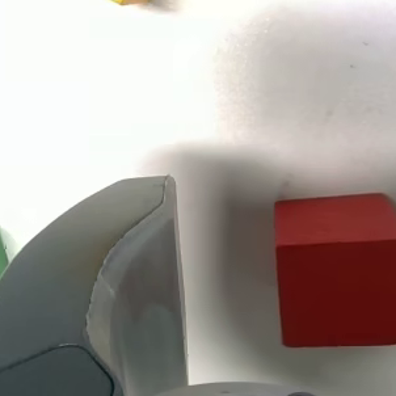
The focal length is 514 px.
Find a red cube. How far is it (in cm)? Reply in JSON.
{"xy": [340, 269], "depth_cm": 16.1}
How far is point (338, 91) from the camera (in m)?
0.174
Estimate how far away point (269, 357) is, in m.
0.229
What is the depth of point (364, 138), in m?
0.180
